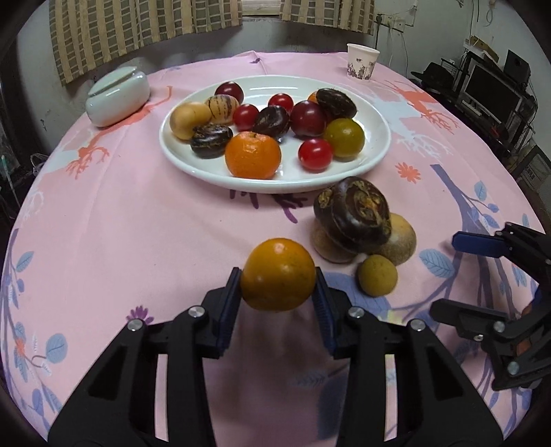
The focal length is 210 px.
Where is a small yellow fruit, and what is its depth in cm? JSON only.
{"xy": [376, 275], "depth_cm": 11.9}
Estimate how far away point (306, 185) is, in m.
0.139
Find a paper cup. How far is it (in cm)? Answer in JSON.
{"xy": [362, 62], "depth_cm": 32.2}
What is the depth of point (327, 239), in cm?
12.8
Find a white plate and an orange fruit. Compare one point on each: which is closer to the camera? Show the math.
White plate: at (374, 119), depth ≈ 21.8 cm
Orange fruit: at (278, 274), depth ≈ 9.3 cm
Comparison: 9.3 < 21.8
Answer: orange fruit
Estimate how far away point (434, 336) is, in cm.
5.3
